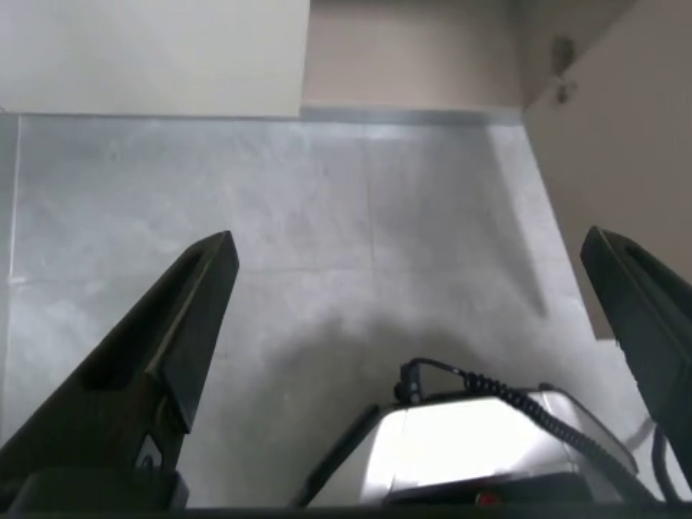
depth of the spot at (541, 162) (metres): 0.735
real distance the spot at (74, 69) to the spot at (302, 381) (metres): 0.511
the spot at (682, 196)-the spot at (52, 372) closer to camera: spot at (682, 196)
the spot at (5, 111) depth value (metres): 0.634
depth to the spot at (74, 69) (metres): 0.561
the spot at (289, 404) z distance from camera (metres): 0.738
